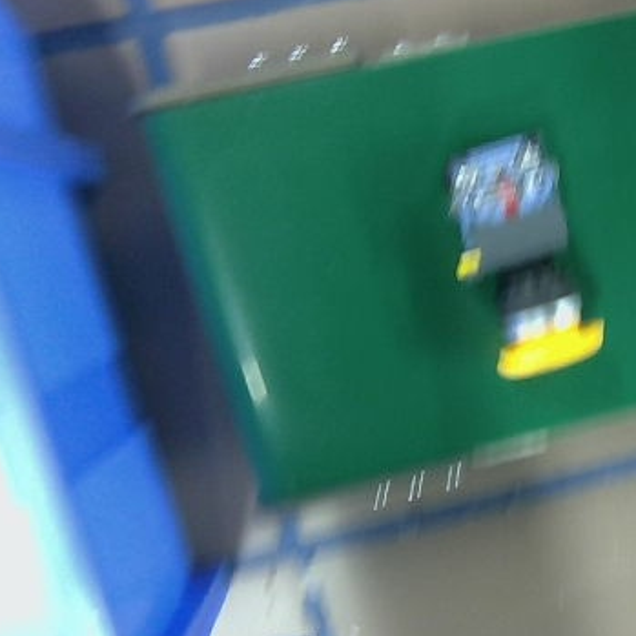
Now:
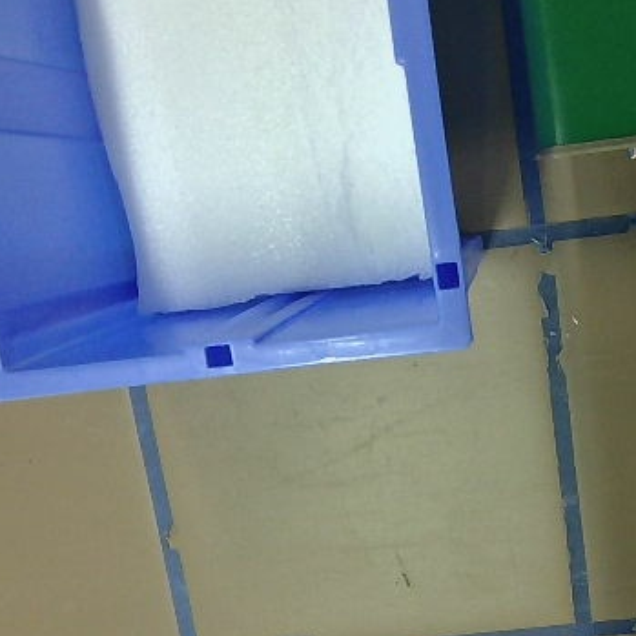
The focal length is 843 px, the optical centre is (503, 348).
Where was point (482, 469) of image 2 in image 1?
out of view
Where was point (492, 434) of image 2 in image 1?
out of view
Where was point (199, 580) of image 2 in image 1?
out of view
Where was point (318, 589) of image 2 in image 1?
out of view
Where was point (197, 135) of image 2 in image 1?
out of view
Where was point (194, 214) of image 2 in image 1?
out of view
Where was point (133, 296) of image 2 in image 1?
out of view
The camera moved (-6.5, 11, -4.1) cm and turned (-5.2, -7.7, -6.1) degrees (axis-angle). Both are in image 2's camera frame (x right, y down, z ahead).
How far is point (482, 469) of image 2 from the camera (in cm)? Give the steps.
Same point in image 1: out of view, so can't triangulate
Estimated depth: about 48.7 cm
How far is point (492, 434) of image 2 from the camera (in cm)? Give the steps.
Same point in image 1: out of view, so can't triangulate
Estimated depth: about 48.2 cm
